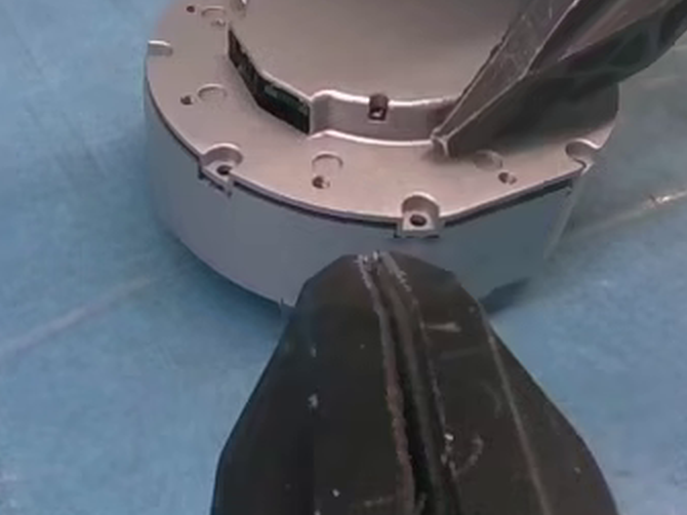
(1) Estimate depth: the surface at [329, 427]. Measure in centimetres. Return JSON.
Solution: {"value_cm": 6.6}
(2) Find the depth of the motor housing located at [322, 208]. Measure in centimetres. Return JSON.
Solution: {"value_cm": 13.3}
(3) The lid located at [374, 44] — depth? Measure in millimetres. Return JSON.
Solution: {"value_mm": 153}
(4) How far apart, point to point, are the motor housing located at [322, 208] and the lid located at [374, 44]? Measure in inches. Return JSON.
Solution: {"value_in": 1.6}
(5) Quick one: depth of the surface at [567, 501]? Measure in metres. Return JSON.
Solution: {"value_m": 0.064}
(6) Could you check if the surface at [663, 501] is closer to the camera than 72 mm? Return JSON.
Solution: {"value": false}
